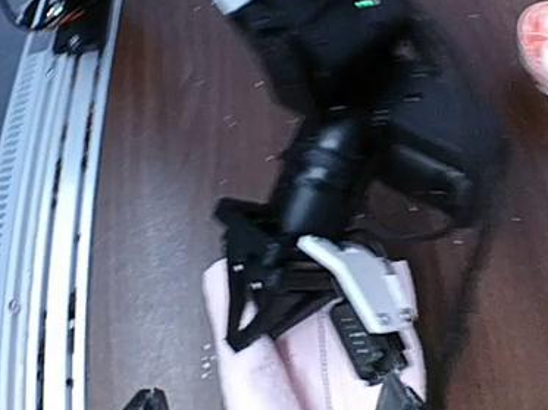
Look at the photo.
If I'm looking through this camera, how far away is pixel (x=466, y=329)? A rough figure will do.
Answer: 367 mm.
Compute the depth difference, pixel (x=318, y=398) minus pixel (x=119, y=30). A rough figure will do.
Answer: -222 mm.
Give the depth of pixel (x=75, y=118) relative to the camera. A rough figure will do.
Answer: 508 mm.
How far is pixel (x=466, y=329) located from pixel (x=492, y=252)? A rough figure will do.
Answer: 70 mm.
